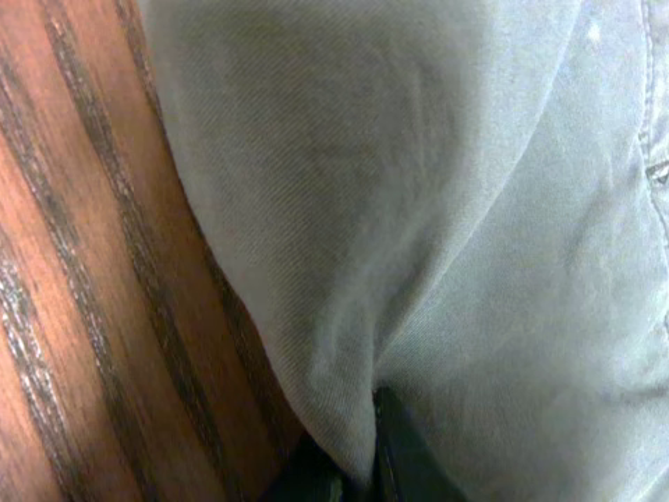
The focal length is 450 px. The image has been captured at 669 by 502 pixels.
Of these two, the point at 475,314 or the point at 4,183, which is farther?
the point at 475,314

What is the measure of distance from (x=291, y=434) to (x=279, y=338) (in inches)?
0.88

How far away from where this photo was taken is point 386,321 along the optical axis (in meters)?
0.105

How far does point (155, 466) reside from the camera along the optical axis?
0.266 ft

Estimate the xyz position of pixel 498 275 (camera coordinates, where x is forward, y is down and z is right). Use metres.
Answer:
(0.127, 0.007, 0.047)

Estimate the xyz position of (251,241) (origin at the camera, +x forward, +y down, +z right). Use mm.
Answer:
(95, -2, -17)

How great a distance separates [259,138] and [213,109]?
0.034 ft

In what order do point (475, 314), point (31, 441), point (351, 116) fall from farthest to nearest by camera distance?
point (475, 314), point (351, 116), point (31, 441)

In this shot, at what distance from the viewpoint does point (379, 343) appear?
0.339 feet

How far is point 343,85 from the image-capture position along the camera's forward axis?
0.101m

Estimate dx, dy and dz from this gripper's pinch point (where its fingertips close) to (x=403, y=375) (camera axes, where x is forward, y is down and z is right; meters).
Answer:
(0.011, -0.004, 0.012)

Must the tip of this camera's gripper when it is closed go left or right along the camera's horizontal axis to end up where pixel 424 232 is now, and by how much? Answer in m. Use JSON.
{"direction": "right", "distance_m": 0.018}

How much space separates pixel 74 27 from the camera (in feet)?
0.256

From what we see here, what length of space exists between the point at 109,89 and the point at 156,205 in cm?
2.2

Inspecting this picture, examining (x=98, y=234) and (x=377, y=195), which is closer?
(x=98, y=234)

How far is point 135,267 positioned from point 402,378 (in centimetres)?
6.3

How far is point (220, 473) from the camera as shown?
0.088m

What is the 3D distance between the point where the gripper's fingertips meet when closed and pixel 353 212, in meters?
0.043

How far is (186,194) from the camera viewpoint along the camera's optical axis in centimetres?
9.1

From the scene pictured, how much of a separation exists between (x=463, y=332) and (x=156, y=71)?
0.094 meters

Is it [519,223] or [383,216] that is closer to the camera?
[383,216]

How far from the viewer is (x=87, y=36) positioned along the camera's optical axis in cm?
8.0

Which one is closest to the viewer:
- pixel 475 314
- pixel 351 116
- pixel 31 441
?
pixel 31 441

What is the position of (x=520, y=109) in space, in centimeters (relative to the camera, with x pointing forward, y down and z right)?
(13.3, -4.3, 5.6)

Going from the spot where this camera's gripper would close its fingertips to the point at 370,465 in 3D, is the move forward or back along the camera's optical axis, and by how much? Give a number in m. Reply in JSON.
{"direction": "back", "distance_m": 0.021}

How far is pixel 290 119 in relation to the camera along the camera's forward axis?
9.6 centimetres
